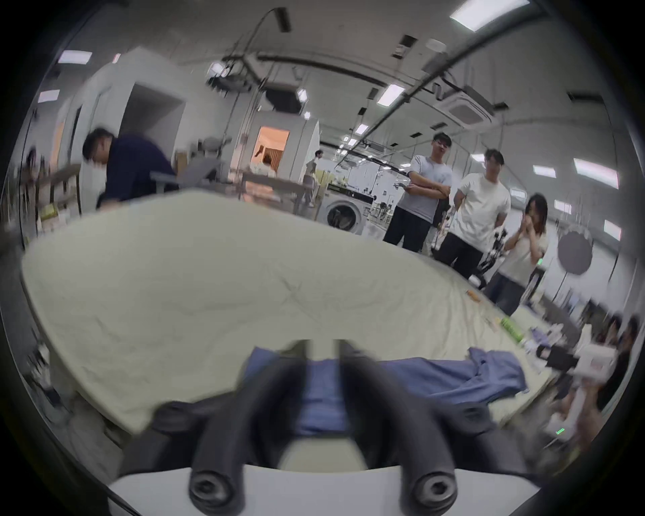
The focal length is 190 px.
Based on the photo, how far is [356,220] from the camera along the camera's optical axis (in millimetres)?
2292

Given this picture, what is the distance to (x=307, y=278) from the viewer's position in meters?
0.495

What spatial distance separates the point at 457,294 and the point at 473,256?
0.967 m

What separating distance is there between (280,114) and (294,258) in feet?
24.344

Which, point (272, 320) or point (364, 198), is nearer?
point (272, 320)

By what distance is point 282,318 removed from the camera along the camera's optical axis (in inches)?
13.07

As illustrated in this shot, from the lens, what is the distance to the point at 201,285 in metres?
0.322

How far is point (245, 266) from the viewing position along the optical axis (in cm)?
44.3

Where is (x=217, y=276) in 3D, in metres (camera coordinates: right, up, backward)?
(-0.227, -0.038, -0.367)

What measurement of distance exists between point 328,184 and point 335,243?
1464mm

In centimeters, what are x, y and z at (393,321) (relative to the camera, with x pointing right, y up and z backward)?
(17.2, -15.5, -43.3)

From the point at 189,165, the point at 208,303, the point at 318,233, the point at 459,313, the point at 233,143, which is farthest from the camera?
the point at 233,143

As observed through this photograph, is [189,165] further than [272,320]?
Yes

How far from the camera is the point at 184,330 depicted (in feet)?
0.727

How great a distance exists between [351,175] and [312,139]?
269.1 cm

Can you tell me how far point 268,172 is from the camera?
83.37 inches

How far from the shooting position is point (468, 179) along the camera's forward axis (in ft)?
4.444

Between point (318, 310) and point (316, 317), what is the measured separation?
22 millimetres

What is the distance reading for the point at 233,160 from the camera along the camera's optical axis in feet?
18.414

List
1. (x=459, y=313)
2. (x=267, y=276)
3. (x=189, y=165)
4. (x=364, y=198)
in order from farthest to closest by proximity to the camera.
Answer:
(x=364, y=198)
(x=189, y=165)
(x=459, y=313)
(x=267, y=276)

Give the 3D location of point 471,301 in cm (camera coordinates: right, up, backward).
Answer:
(72.9, -21.2, -74.0)

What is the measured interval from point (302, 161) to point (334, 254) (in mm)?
6632

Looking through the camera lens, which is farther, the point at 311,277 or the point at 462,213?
the point at 462,213
